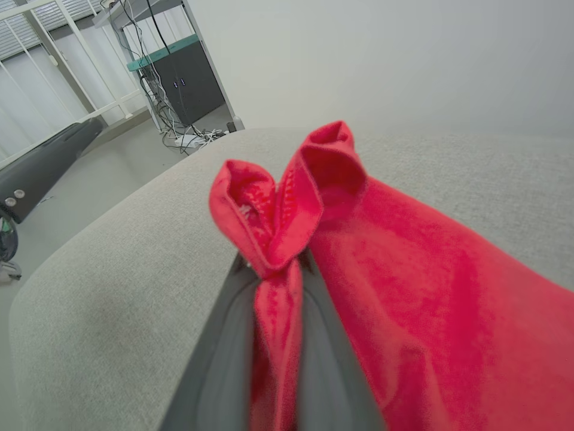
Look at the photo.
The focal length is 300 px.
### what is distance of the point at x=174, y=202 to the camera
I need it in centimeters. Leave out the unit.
38.9

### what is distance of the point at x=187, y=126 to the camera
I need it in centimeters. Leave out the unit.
193.9

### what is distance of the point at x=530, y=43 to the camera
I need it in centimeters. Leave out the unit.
45.1

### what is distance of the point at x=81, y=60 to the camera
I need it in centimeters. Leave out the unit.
179.0

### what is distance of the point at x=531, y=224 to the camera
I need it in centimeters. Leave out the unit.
20.6

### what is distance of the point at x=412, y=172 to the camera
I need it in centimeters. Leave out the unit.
30.0

